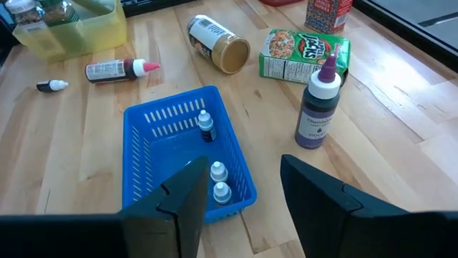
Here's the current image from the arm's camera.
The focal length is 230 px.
Query: Which is more near to the fingers, the blue tray at pixel 164,143 or the purple bottle at pixel 320,97?
Result: Given the blue tray at pixel 164,143 and the purple bottle at pixel 320,97, the closer one to the gripper is the purple bottle.
